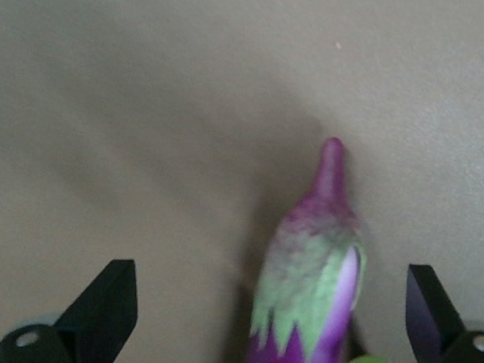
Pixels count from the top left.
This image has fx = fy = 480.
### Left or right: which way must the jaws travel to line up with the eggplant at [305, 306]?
right

